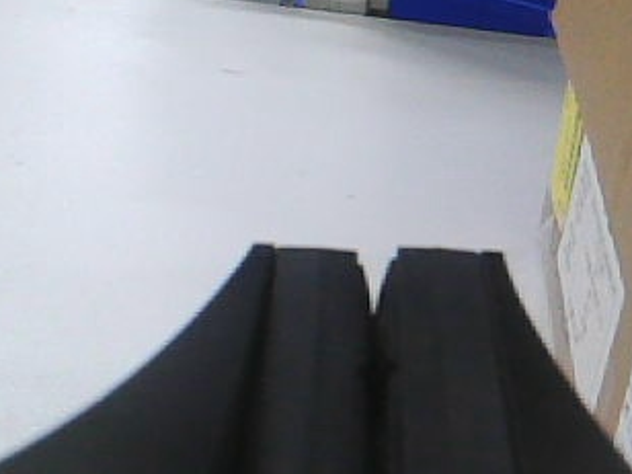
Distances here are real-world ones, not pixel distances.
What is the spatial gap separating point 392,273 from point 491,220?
392mm

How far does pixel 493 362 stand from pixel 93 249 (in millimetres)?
365

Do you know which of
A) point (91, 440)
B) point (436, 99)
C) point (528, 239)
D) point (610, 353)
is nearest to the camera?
point (91, 440)

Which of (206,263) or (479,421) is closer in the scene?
(479,421)

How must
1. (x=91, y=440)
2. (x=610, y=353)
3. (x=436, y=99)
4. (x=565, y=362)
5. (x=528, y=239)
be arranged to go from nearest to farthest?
(x=91, y=440)
(x=610, y=353)
(x=565, y=362)
(x=528, y=239)
(x=436, y=99)

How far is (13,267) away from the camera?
0.424m

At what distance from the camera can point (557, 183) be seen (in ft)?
1.443

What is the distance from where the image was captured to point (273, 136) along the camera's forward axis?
539 mm

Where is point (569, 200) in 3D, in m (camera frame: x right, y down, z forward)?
(0.099, -0.014, 0.393)

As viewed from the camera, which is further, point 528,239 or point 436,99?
point 436,99

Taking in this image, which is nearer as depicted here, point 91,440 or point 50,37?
point 91,440

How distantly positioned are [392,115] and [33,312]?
0.249 meters

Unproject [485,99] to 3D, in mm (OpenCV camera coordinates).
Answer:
(102, -82, 600)

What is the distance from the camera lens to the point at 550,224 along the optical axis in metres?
0.456

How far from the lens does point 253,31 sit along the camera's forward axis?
0.654 meters

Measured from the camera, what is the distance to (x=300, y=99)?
22.83 inches

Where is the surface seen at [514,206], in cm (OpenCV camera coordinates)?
(9.8, -1.5, 50.0)

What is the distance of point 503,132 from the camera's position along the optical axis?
566 millimetres

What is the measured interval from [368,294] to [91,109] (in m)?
0.464

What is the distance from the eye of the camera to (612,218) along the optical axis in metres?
0.277

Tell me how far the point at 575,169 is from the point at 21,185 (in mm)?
254

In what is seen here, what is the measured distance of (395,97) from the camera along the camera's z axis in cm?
59.0

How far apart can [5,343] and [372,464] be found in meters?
0.328
